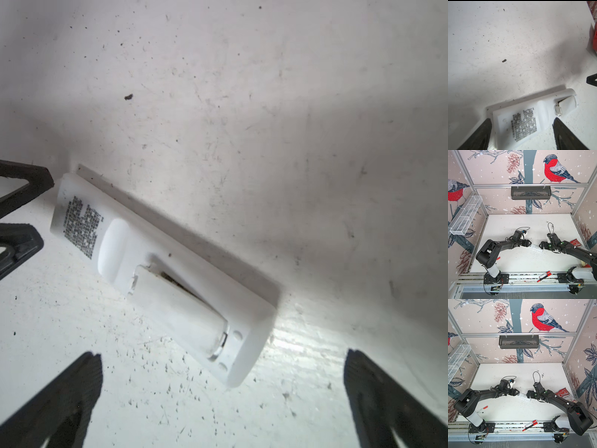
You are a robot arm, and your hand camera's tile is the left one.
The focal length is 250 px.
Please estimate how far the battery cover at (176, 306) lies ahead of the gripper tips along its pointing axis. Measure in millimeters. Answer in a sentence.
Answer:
Along the gripper's pointing direction, the battery cover at (176, 306) lies ahead of the fingertips by 46 millimeters.
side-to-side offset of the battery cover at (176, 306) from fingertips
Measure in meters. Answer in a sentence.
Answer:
Lining my fingers up with the battery cover at (176, 306) takes a sideways move of 0.025 meters left.
